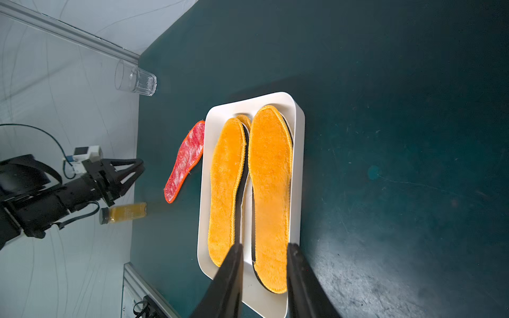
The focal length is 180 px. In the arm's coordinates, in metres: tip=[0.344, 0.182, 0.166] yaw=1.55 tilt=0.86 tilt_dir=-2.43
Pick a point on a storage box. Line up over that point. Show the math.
Storage box: at (269, 304)
Spot straight below the gripper: (338, 216)
Error right in the image ≈ -0.091 m
Error up in the image ≈ -0.117 m
Image right, in the arm's axes = (cos(yaw), sin(yaw)) = (cos(1.55), sin(1.55)) = (0.021, 1.000)
Image up, in the arm's axes = (-sin(yaw), cos(yaw)) = (-1.000, 0.021)
Move = error right × image right + error up × image up = -0.091 × (0.021, 1.000) + (-0.117) × (-1.000, 0.021) = (0.115, -0.093) m
New position = tip + move = (0.344, 0.182) + (0.115, -0.093) = (0.459, 0.089) m
Length of the move = √(0.115² + (-0.093)²) = 0.148 m
Lined up already (within 0.02 m)? 0.148 ≥ 0.02, so no
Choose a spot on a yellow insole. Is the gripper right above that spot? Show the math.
Yellow insole: at (271, 147)
Spot straight below the gripper: (338, 216)
Error right in the image ≈ -0.074 m
Error up in the image ≈ 0.082 m
Image right, in the arm's axes = (cos(yaw), sin(yaw)) = (cos(1.55), sin(1.55)) = (0.021, 1.000)
Image up, in the arm's axes = (-sin(yaw), cos(yaw)) = (-1.000, 0.021)
Move = error right × image right + error up × image up = -0.074 × (0.021, 1.000) + 0.082 × (-1.000, 0.021) = (-0.084, -0.072) m
New position = tip + move = (0.344, 0.182) + (-0.084, -0.072) = (0.260, 0.110) m
Length of the move = √((-0.084)² + (-0.072)²) = 0.111 m
Lined up (within 0.02 m)? 0.111 ≥ 0.02, so no
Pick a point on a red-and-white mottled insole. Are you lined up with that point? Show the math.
Red-and-white mottled insole: at (189, 154)
Spot straight below the gripper: (338, 216)
Error right in the image ≈ -0.315 m
Error up in the image ≈ 0.098 m
Image right, in the arm's axes = (cos(yaw), sin(yaw)) = (cos(1.55), sin(1.55)) = (0.021, 1.000)
Image up, in the arm's axes = (-sin(yaw), cos(yaw)) = (-1.000, 0.021)
Move = error right × image right + error up × image up = -0.315 × (0.021, 1.000) + 0.098 × (-1.000, 0.021) = (-0.105, -0.313) m
New position = tip + move = (0.344, 0.182) + (-0.105, -0.313) = (0.239, -0.131) m
Length of the move = √((-0.105)² + (-0.313)²) = 0.330 m
Lined up (within 0.02 m)? 0.330 ≥ 0.02, so no
